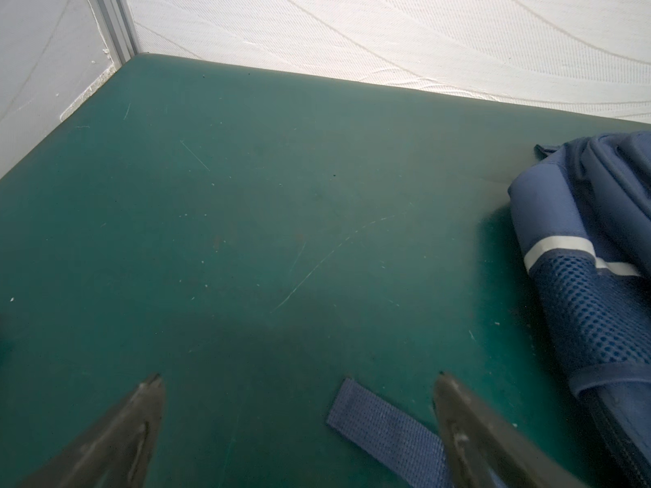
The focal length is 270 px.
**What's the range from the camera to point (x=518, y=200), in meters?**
That's 0.224m.

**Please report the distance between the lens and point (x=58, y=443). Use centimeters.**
It's 12.1cm away.

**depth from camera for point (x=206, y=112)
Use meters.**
0.287m from the camera.

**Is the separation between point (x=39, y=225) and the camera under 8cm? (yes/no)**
no

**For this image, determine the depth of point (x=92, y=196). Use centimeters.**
The camera is 20.3cm from point (x=92, y=196).

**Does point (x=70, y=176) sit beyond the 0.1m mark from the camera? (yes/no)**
yes

